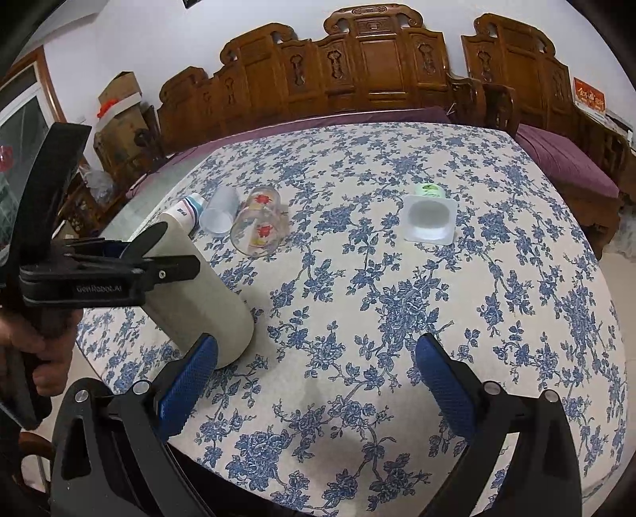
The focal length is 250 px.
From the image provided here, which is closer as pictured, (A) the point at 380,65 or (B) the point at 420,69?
(B) the point at 420,69

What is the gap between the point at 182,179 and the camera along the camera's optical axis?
678mm

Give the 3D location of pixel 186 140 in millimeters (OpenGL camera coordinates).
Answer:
(-1042, 1021, -1558)

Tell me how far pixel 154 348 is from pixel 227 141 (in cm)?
139.2

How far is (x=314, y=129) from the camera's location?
659mm

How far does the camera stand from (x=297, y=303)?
0.872ft

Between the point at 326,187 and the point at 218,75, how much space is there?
1524 millimetres

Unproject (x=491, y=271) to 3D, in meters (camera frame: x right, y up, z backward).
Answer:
(0.199, -0.004, -0.228)

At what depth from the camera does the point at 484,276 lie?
226 mm

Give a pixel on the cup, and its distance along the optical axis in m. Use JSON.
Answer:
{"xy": [199, 294], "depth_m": 0.184}

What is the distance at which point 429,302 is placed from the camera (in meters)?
0.228

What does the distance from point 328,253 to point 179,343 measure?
201mm

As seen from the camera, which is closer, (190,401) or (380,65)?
(190,401)

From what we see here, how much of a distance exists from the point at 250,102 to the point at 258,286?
58.24 inches

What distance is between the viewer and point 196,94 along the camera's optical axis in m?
1.286

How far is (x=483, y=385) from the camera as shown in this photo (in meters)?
0.067

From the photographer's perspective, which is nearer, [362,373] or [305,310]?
[362,373]

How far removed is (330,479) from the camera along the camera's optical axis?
0.467 ft
